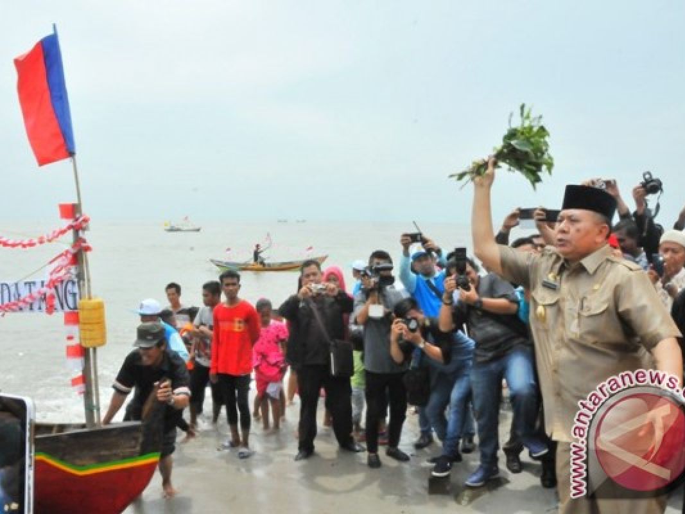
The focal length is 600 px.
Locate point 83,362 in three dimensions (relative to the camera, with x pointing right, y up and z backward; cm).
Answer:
(-235, -95, -538)

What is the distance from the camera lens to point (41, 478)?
4436 millimetres

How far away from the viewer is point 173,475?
19.6 ft

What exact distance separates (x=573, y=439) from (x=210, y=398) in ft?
24.6

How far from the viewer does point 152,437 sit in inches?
186

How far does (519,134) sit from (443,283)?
132 inches

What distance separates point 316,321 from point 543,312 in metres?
3.47

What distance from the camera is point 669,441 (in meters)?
2.09

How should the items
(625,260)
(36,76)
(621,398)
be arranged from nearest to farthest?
1. (621,398)
2. (625,260)
3. (36,76)

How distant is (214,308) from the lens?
756 centimetres

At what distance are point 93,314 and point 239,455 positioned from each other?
2295 mm

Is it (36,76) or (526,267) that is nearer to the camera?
(526,267)

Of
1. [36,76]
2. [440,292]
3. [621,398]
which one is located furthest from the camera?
[440,292]

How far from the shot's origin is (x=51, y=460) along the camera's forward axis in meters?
4.40

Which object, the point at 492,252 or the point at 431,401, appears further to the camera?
the point at 431,401

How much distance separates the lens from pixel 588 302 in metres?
2.75

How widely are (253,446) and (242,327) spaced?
1.40m

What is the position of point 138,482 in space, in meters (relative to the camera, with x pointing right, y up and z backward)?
(-1.60, -1.76, -4.65)

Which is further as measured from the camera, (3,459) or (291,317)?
(291,317)

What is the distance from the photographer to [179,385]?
518 centimetres

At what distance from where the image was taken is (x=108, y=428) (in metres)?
4.52

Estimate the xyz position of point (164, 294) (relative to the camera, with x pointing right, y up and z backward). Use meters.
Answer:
(-8.99, -1.89, -29.97)

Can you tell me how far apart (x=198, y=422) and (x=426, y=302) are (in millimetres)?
3588
